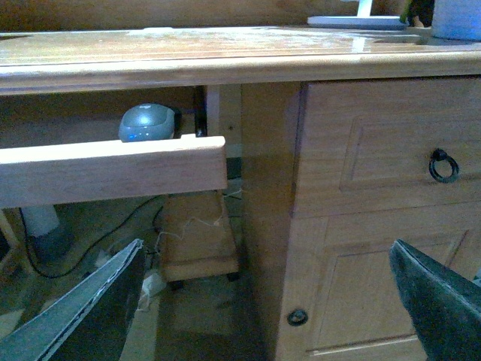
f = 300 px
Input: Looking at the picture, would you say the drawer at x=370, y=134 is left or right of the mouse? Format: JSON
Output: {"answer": "right"}
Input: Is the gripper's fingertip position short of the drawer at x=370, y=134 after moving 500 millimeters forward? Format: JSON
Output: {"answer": false}
